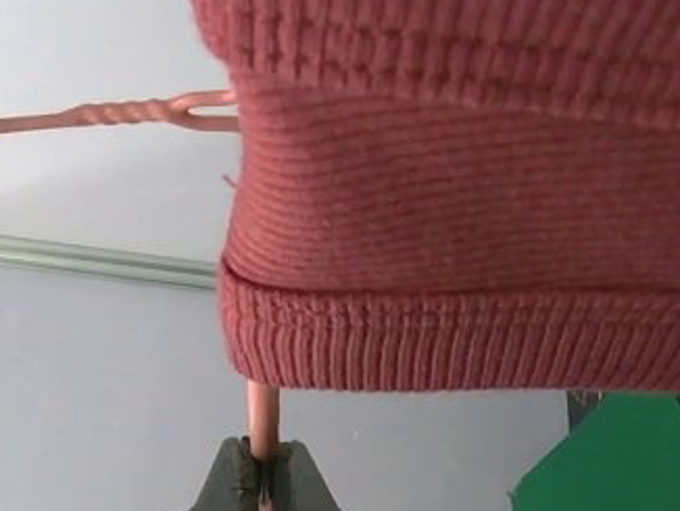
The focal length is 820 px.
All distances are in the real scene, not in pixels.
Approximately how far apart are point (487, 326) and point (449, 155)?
0.024 m

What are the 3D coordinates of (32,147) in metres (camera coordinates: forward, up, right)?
(0.910, 0.121, -0.345)

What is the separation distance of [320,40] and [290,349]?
0.134 feet

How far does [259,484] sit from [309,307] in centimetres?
3.0

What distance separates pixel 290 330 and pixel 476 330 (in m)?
0.024

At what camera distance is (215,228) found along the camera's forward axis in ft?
3.370

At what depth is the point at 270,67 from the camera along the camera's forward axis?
0.086 m

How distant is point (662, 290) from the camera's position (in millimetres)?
105

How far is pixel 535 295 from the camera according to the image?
0.104 m

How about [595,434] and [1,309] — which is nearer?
[595,434]

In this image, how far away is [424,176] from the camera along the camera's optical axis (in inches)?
3.75

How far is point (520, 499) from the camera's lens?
994mm

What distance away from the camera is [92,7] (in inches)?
29.75

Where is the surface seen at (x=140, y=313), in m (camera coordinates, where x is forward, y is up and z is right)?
(1.062, -0.077, -0.263)

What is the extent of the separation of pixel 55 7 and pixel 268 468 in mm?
728

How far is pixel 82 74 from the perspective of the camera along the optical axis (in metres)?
0.820

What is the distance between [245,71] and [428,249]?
0.031m

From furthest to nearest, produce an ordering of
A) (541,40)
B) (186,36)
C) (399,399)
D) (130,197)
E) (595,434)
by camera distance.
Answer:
1. (399,399)
2. (130,197)
3. (595,434)
4. (186,36)
5. (541,40)

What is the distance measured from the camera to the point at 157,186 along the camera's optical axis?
963mm

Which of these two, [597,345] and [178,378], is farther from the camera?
[178,378]

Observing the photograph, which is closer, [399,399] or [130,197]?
[130,197]

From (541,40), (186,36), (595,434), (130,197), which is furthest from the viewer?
(130,197)

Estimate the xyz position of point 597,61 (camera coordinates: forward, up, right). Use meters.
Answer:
(0.086, 0.019, 0.026)
